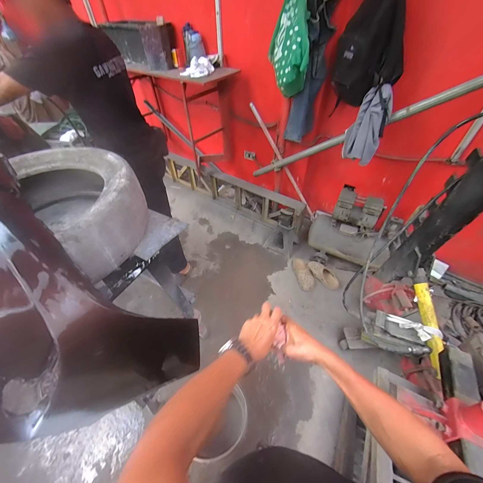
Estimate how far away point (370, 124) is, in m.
1.131
